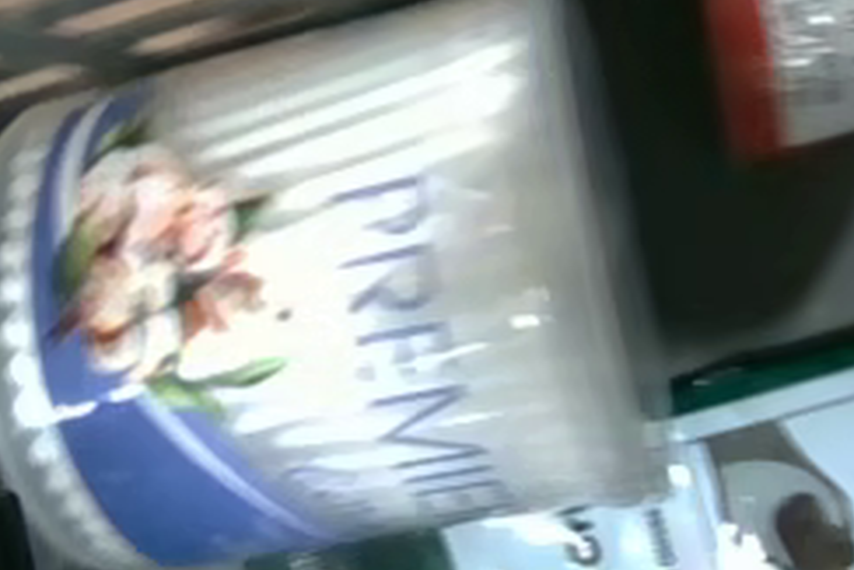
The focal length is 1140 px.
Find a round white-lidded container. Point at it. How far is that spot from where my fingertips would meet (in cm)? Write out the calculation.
Where the fingertips would meet: pixel (526, 551), depth: about 9.5 cm
Round white-lidded container: pixel (299, 305), depth: about 13.8 cm
Forward = object depth - fingertip depth = 13.8 - 9.5 = 4.3 cm
Right of the fingertips: about -2.8 cm
Down from the fingertips: about -1.5 cm
Distance = sqrt(forward^2 + right^2 + down^2) = sqrt(4.3^2 + (-2.8)^2 + (-1.5)^2) = 5.3 cm
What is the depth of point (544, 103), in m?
0.14
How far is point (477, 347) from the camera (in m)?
0.14
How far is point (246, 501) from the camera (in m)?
0.15
